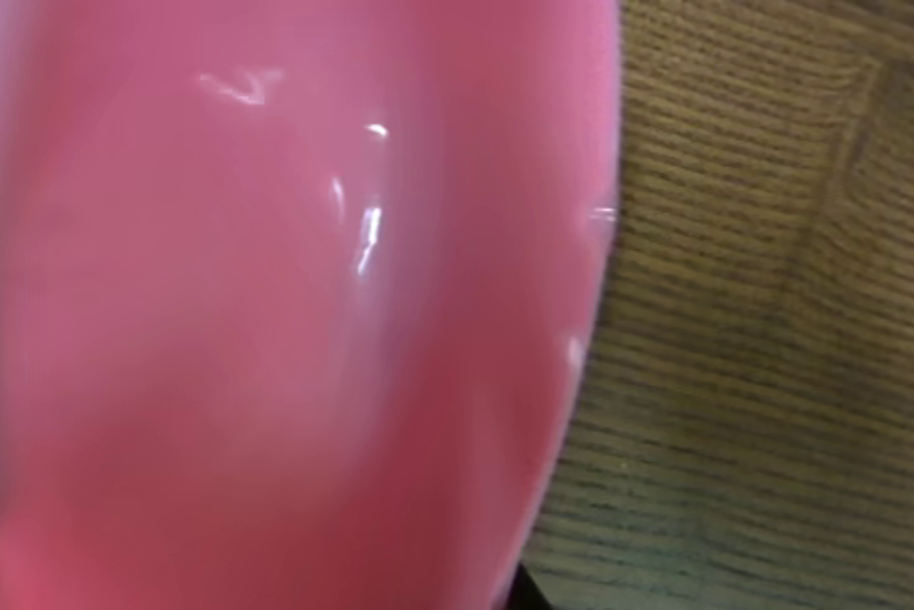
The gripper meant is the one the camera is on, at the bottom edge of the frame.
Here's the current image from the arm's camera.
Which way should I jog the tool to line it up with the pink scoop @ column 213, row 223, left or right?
I'd say left.
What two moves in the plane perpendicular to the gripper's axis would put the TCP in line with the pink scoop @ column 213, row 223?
Move the gripper 1.2 inches to the left and 2.0 inches up.
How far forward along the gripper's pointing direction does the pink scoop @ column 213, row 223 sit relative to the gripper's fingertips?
Something like 0.5 inches.
